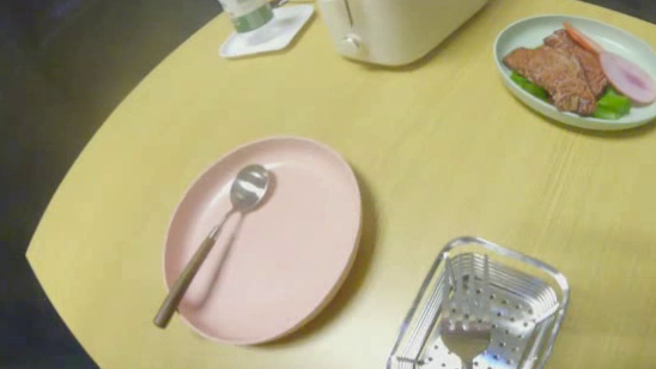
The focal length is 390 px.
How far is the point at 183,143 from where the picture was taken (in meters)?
0.505

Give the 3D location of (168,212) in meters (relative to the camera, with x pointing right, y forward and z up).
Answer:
(-0.197, 0.448, -0.026)

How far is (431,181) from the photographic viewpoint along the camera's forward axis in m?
0.347

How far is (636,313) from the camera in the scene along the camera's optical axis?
21.7 cm

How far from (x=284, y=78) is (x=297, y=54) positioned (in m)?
0.056

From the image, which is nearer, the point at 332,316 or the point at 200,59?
the point at 332,316

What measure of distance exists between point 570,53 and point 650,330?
0.329 metres

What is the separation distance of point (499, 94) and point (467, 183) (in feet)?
0.440

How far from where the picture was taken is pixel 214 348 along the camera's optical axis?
334 mm

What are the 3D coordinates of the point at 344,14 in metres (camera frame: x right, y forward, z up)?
(-0.001, 0.398, 0.214)

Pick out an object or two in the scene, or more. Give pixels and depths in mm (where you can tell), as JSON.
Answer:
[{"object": "spoon", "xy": [216, 239], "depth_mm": 367}, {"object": "wire holder", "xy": [527, 298]}, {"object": "pink plate", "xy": [301, 262], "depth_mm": 339}]

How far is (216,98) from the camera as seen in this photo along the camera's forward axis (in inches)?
21.07

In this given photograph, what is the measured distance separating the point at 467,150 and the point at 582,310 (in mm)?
198

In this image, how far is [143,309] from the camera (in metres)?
0.392

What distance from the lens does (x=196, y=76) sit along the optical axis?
597 millimetres

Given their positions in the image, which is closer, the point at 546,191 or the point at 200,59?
the point at 546,191

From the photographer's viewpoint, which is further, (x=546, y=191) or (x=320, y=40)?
(x=320, y=40)

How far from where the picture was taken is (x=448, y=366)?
0.235 meters
